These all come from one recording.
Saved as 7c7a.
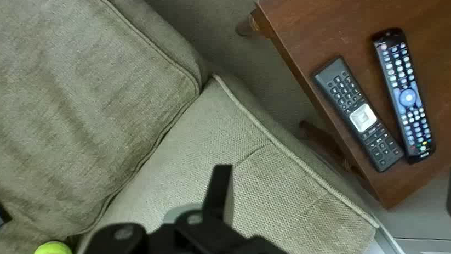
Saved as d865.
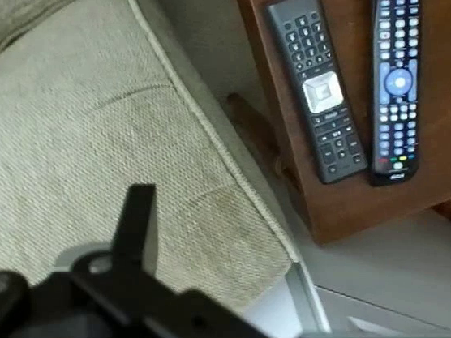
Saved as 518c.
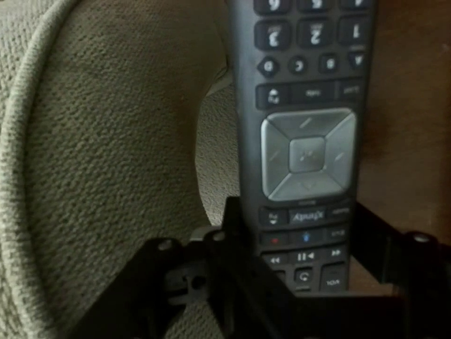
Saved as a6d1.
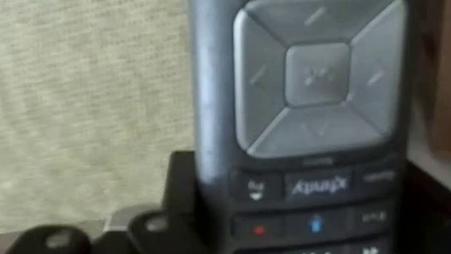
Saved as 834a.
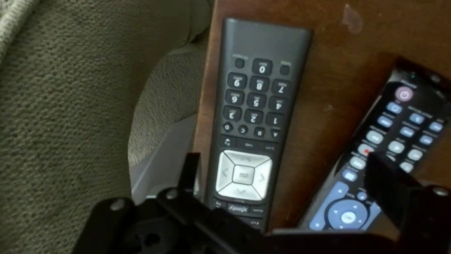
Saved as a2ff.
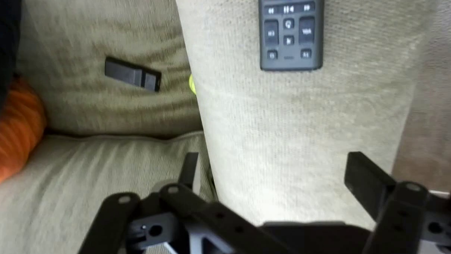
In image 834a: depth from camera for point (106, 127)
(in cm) 20.6 centimetres
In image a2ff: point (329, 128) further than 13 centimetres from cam Yep
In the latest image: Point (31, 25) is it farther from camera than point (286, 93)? Yep
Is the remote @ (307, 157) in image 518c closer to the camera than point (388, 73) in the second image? Yep
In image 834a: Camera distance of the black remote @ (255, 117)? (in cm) 18.2 centimetres
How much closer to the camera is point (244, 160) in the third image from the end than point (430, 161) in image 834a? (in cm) 7.2 centimetres
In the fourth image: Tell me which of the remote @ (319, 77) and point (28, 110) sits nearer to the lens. The remote @ (319, 77)
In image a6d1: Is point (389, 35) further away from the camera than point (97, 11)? Nope
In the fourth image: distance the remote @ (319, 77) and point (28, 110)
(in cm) 22.9 centimetres
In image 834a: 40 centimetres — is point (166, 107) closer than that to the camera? Nope
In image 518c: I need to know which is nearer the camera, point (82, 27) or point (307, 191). Point (307, 191)
